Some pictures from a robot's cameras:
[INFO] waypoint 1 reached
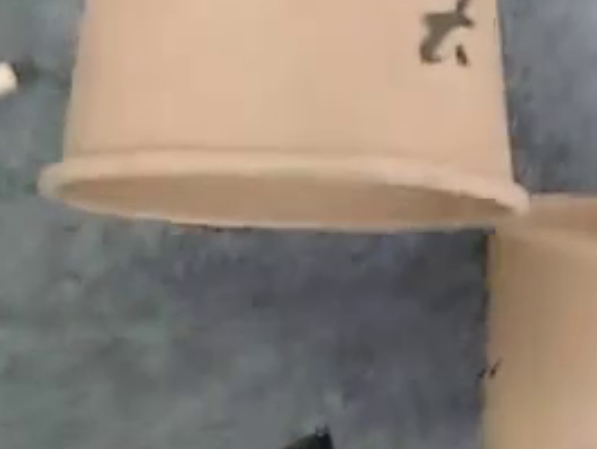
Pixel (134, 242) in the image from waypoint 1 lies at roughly 191 millimeters from the camera.
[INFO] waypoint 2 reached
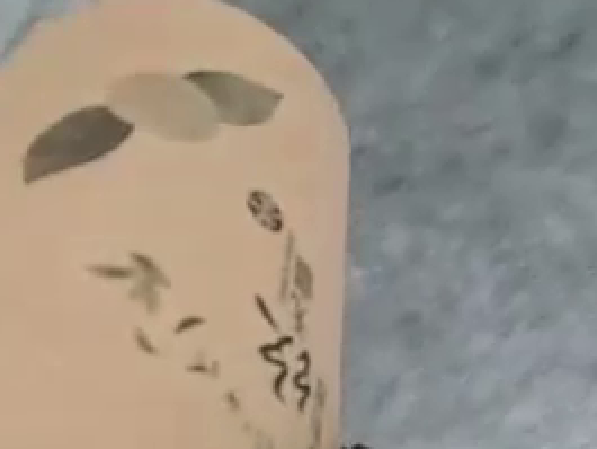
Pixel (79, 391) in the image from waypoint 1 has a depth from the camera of 190 millimeters.
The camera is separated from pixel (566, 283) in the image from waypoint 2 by 216 millimeters.
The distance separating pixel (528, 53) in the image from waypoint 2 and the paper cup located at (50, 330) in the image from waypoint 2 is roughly 131 millimeters.
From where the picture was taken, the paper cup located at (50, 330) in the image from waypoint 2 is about 96 millimeters away.
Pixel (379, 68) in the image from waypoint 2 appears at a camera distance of 201 millimeters.
